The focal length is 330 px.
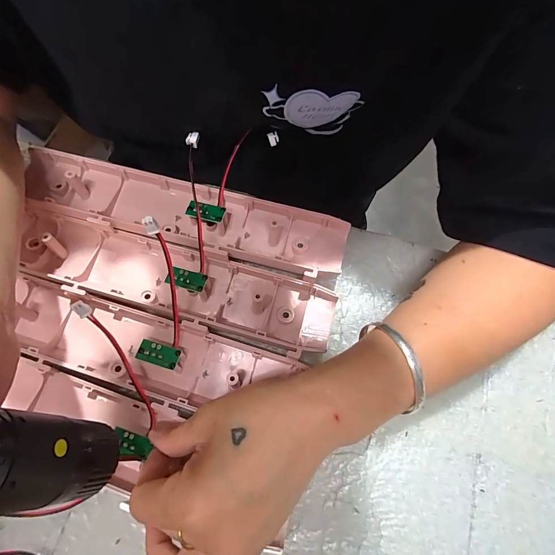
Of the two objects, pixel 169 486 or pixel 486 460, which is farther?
pixel 486 460

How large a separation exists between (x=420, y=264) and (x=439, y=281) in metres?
0.061

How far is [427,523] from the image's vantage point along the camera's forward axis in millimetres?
220

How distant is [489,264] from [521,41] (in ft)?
0.481

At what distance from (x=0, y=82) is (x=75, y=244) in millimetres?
117

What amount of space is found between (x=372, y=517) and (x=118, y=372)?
200 millimetres

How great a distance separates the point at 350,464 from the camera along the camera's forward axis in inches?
8.97

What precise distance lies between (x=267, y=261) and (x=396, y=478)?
0.179 m

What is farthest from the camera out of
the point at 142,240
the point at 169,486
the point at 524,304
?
the point at 142,240

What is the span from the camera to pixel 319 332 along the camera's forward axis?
0.245 metres

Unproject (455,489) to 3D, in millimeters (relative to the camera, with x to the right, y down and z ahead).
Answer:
(121, 144, 224)

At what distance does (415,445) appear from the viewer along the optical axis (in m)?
0.232

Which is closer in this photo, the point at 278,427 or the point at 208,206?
the point at 278,427

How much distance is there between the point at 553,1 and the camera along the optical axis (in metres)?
0.196

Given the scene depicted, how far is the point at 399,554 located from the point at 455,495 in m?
0.054

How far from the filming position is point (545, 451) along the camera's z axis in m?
0.230

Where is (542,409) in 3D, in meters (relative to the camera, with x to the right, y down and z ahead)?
(0.189, 0.094, 0.235)

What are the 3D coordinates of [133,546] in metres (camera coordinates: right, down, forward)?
(-0.095, 0.178, 0.218)

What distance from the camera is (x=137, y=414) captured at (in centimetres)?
22.9

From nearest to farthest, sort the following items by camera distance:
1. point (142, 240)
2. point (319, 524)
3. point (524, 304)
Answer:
point (524, 304), point (319, 524), point (142, 240)

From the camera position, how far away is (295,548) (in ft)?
0.711

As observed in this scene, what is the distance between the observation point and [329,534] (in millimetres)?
218

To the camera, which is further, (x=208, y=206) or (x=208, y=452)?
(x=208, y=206)
